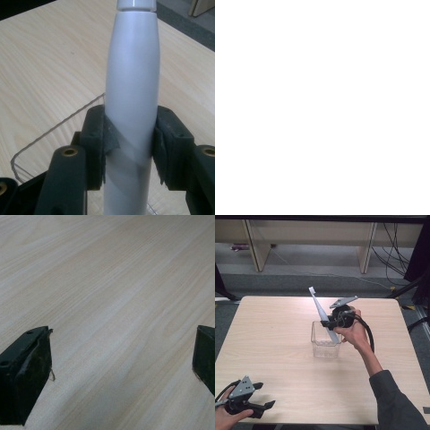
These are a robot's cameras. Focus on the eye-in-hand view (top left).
120mm — is the toothbrush near (x=132, y=90) closer than that to the camera? Yes
How much deeper does the spot at pixel (x=206, y=87) sit in the image than the spot at pixel (x=37, y=156)? Give it in millimeters. 61mm
i need the depth for the spot at pixel (x=67, y=159)
Give it in millimeters. 65mm
Could you estimate how far the spot at pixel (x=65, y=124) is from the camera? Give it in millimeters. 275mm
How much distance lies between the toothbrush near (x=132, y=90) and the spot at pixel (x=195, y=65), point to point? Give it in millimeters. 302mm
What's the depth to the spot at pixel (x=116, y=166)? Give it in millimeters. 91mm
Estimate the true distance between the spot at pixel (x=116, y=166) and the spot at pixel (x=65, y=124). Give it in millimeters. 194mm
